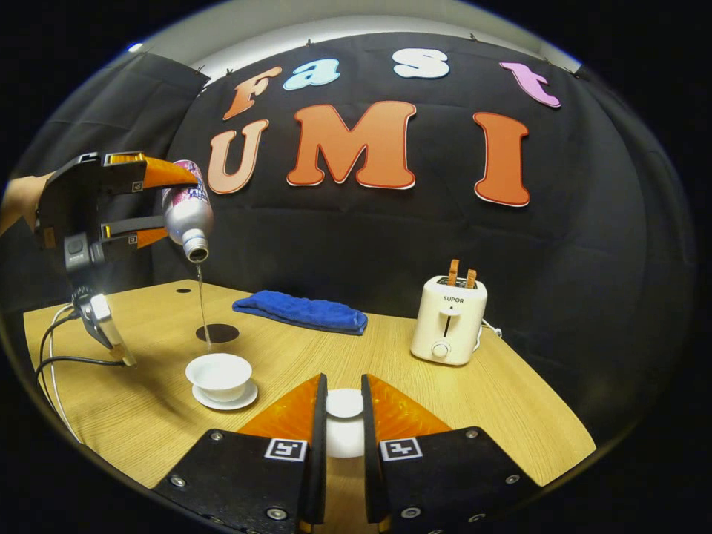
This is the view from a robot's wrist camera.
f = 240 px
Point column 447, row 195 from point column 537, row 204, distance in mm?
241 millimetres.
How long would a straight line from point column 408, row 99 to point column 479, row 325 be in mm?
658 millimetres.
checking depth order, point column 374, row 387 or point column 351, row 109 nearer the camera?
Point column 374, row 387.
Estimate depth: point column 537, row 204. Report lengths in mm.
434 millimetres.
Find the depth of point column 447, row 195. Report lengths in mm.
521 millimetres.
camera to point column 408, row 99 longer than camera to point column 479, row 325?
Yep.
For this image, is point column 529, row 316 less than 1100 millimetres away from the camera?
Yep.
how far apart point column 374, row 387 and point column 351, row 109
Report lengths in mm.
736 millimetres.
